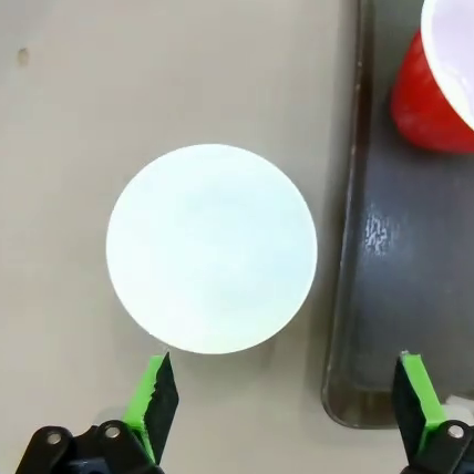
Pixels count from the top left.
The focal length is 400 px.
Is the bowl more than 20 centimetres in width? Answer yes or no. No
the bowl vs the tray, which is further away The tray is further away.
